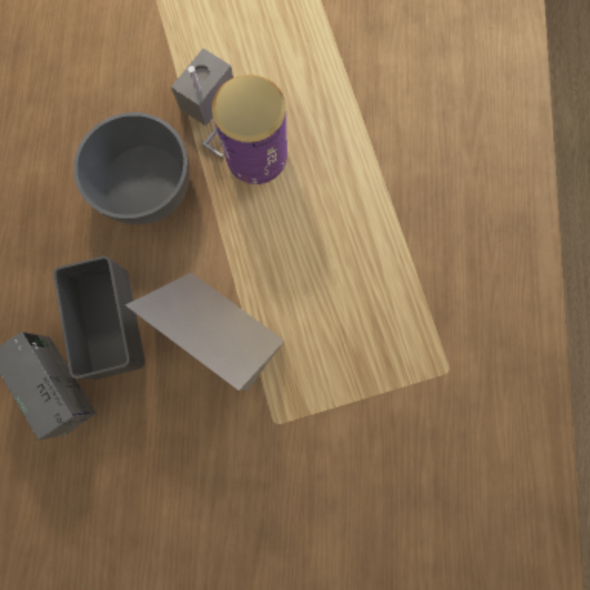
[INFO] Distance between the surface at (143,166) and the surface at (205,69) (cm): 13.4
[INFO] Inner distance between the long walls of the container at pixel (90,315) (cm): 5.6
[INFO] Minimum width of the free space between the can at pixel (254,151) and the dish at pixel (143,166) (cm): 3.9
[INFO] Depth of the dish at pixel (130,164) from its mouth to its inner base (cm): 4.9
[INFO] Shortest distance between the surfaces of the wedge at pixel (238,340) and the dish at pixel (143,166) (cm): 7.0
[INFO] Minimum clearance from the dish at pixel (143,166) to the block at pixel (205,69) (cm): 4.0
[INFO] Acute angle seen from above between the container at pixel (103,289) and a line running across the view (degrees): 76
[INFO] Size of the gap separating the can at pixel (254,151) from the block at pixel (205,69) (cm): 3.8
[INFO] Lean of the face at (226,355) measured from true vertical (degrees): 35
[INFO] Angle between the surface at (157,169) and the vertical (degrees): 90
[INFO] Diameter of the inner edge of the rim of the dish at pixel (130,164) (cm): 11.7
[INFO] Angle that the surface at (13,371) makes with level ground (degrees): 0
